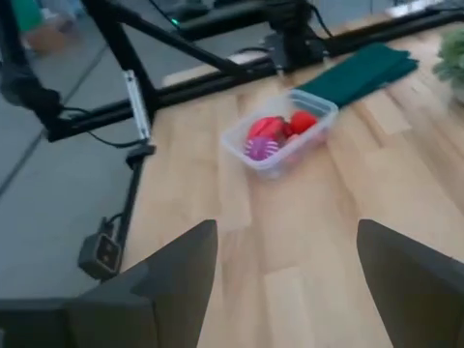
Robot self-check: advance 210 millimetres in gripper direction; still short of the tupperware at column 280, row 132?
Yep.
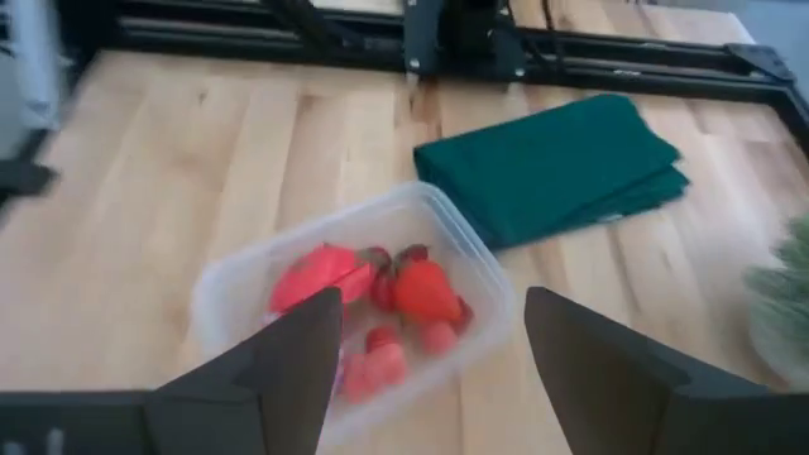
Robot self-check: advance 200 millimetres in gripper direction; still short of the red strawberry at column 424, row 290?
Nope.
